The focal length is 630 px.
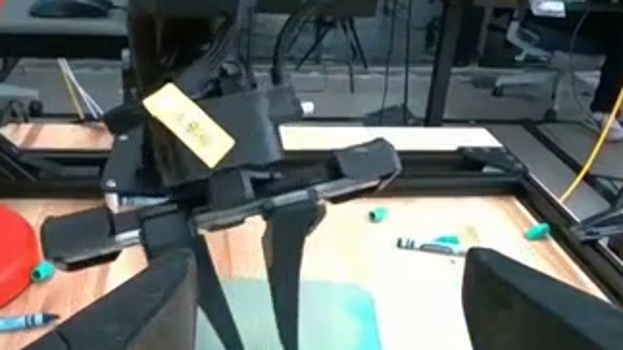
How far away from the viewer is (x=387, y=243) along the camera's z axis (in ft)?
1.878

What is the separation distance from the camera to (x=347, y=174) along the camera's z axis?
1.052 ft

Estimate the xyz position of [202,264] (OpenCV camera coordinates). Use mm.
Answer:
(-53, 44, 304)

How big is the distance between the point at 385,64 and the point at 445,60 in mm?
1076

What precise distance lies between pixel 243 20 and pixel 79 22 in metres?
0.739

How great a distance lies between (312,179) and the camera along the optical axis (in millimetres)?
322

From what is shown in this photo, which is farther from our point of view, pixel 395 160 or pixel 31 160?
pixel 31 160

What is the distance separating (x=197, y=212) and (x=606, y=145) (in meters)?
3.027

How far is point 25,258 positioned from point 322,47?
3372mm

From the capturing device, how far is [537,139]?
302.3cm

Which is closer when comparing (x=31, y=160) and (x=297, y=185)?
(x=297, y=185)

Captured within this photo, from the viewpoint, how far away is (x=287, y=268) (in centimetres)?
31.2

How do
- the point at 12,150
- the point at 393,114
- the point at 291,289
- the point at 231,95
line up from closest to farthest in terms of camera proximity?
the point at 231,95 → the point at 291,289 → the point at 12,150 → the point at 393,114

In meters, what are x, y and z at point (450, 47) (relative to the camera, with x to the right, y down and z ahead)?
(0.562, -0.521, 2.555)

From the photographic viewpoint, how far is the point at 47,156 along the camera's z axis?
0.622m

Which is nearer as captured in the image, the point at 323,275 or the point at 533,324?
the point at 533,324

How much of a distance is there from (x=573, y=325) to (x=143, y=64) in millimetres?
283

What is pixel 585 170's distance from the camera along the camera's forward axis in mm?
2496

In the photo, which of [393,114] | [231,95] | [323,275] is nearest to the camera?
[231,95]

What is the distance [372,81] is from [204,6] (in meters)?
3.294

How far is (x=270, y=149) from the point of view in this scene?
0.275 metres

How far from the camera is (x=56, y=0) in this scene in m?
0.944

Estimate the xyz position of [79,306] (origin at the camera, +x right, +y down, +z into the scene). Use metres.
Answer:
(-0.173, 0.098, 0.456)
